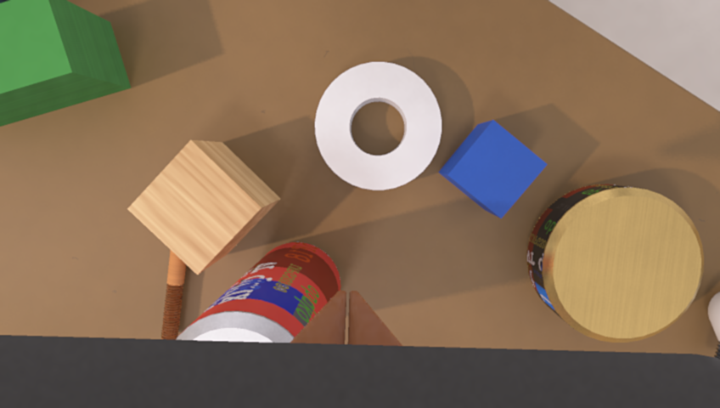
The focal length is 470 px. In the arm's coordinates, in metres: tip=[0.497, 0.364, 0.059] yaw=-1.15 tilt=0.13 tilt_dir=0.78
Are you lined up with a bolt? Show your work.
Bolt: at (173, 297)
Where the gripper would land: (361, 225)
Gap right in the image ≈ -0.111 m
Gap up in the image ≈ -0.046 m
Image right, in the arm's axes = (cos(yaw), sin(yaw)) = (cos(-1.15), sin(-1.15)) = (0.408, -0.913)
Image up, in the arm's axes = (-sin(yaw), cos(yaw)) = (0.913, 0.408)
Move = gap right × image right + gap up × image up = -0.111 × (0.408, -0.913) + (-0.046) × (0.913, 0.408) = (-0.087, 0.083) m
New position = tip + move = (0.497, 0.364) + (-0.087, 0.083) = (0.410, 0.447) m
Length of the move = √((-0.087)² + 0.083²) = 0.120 m
Lined up (within 0.02 m)? 0.120 ≥ 0.02, so no
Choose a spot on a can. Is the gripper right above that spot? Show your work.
Can: at (271, 297)
Where the gripper would land: (361, 225)
Gap right in the image ≈ -0.030 m
Gap up in the image ≈ -0.012 m
Image right, in the arm's axes = (cos(yaw), sin(yaw)) = (cos(-1.15), sin(-1.15)) = (0.408, -0.913)
Image up, in the arm's axes = (-sin(yaw), cos(yaw)) = (0.913, 0.408)
Move = gap right × image right + gap up × image up = -0.030 × (0.408, -0.913) + (-0.012) × (0.913, 0.408) = (-0.023, 0.022) m
New position = tip + move = (0.497, 0.364) + (-0.023, 0.022) = (0.474, 0.386) m
Length of the move = √((-0.023)² + 0.022²) = 0.032 m
Lined up (within 0.02 m)? 0.032 ≥ 0.02, so no
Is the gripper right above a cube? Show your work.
Cube: at (492, 167)
Where the gripper would land: (361, 225)
Gap right in the image ≈ 0.068 m
Gap up in the image ≈ 0.039 m
Image right, in the arm's axes = (cos(yaw), sin(yaw)) = (cos(-1.15), sin(-1.15)) = (0.408, -0.913)
Image up, in the arm's axes = (-sin(yaw), cos(yaw)) = (0.913, 0.408)
Move = gap right × image right + gap up × image up = 0.068 × (0.408, -0.913) + 0.039 × (0.913, 0.408) = (0.063, -0.046) m
New position = tip + move = (0.497, 0.364) + (0.063, -0.046) = (0.560, 0.318) m
Length of the move = √(0.063² + (-0.046)²) = 0.078 m
Lined up (within 0.02 m)? 0.078 ≥ 0.02, so no
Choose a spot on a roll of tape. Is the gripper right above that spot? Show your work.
Roll of tape: at (390, 92)
Where the gripper would land: (361, 225)
Gap right in the image ≈ 0.014 m
Gap up in the image ≈ 0.078 m
Image right, in the arm's axes = (cos(yaw), sin(yaw)) = (cos(-1.15), sin(-1.15)) = (0.408, -0.913)
Image up, in the arm's axes = (-sin(yaw), cos(yaw)) = (0.913, 0.408)
Move = gap right × image right + gap up × image up = 0.014 × (0.408, -0.913) + 0.078 × (0.913, 0.408) = (0.077, 0.019) m
New position = tip + move = (0.497, 0.364) + (0.077, 0.019) = (0.574, 0.383) m
Length of the move = √(0.077² + 0.019²) = 0.079 m
Lined up (within 0.02 m)? 0.079 ≥ 0.02, so no
